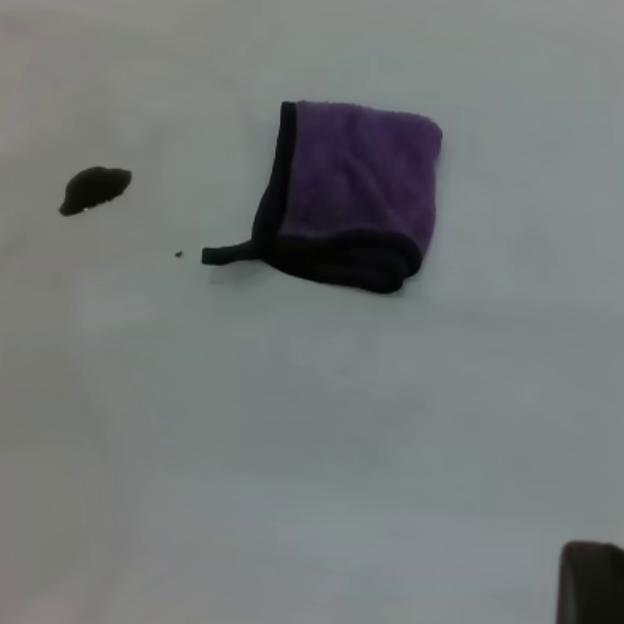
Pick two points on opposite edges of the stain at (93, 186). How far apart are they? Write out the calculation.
Physical span: about 4.4 cm
Endpoints: (64, 199), (130, 171)
Apparent span = sqrt((130 - 64)^2 + (199 - 171)^2) = 72 px
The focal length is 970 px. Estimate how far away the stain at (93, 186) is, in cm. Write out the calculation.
Depth = focal length * physical span / apparent span = 970 * 4.4 / 72 = 59.3 cm
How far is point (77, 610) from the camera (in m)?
0.476
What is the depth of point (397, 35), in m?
0.674
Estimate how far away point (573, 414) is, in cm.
52.3
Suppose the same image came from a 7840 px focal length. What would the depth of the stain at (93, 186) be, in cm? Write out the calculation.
Depth = focal length * physical span / apparent span = 7840 * 4.4 / 72 = 479.1 cm
